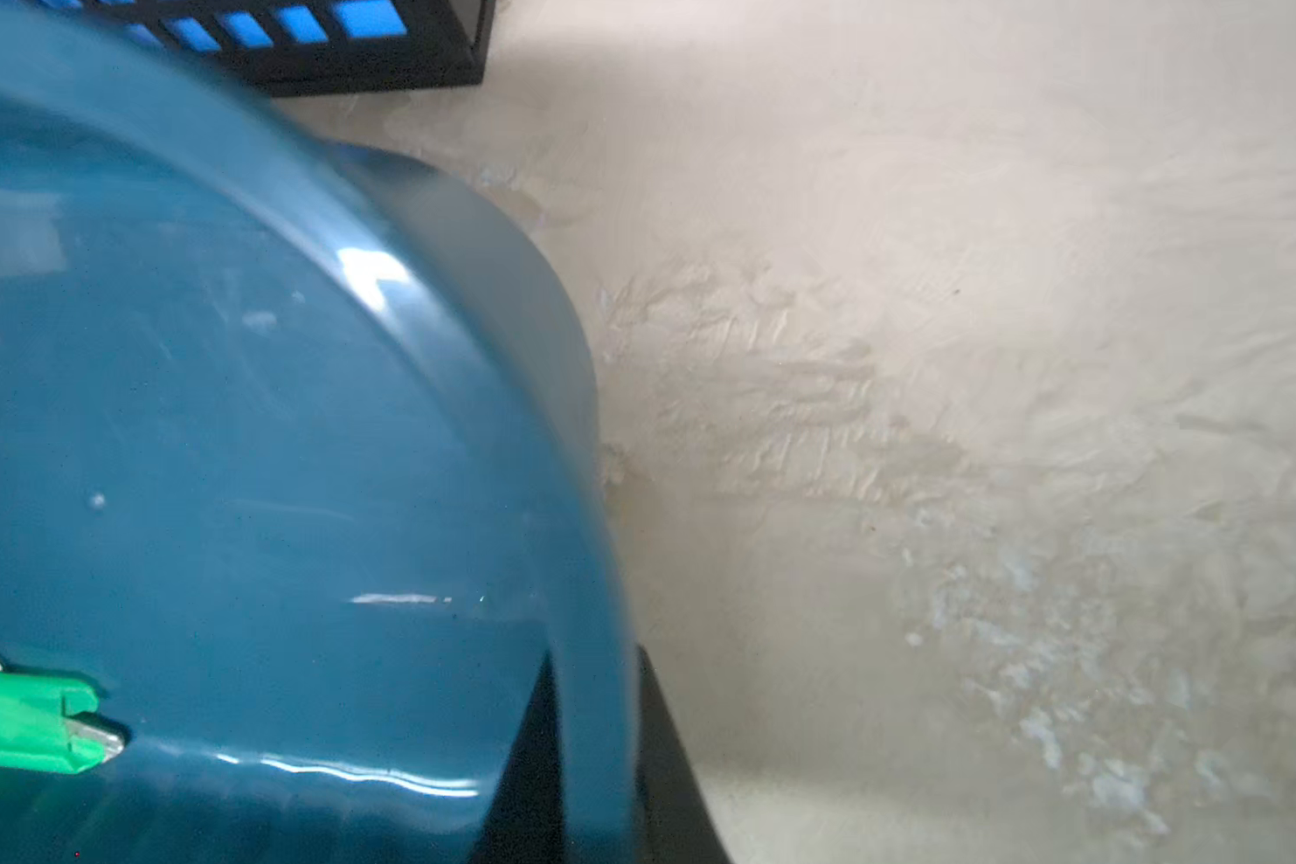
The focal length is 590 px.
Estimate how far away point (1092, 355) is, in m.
0.144
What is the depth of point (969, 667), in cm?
13.0
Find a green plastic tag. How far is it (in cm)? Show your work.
Position in the image: (3, 717)
Edges: (19, 768), (28, 674)
Size in pixels = √((28 - 19)² + (768 - 674)²) = 94 px
Real size ≈ 2.2 cm
Depth = focal length · real size / size in pixels = 590 · 2.2 / 94 = 13.8 cm
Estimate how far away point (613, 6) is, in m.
0.203
